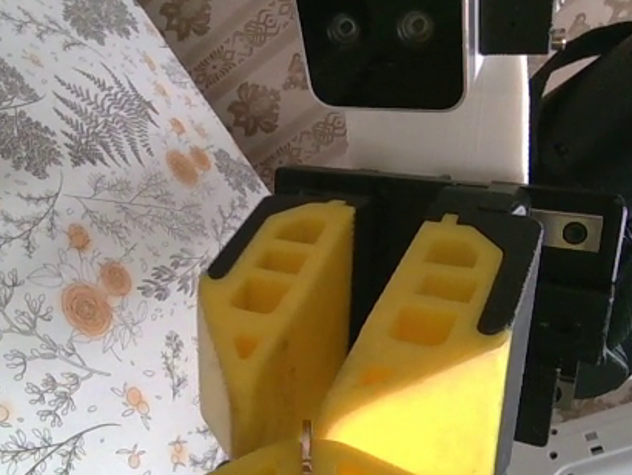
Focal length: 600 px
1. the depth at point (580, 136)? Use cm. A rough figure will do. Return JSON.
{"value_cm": 21}
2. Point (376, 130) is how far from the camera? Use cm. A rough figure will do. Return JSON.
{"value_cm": 17}
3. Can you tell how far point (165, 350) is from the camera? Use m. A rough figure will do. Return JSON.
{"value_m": 0.43}
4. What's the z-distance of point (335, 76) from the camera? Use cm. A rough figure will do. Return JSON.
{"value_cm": 16}
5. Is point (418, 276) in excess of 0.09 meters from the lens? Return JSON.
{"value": true}
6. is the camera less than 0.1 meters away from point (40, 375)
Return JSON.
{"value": false}
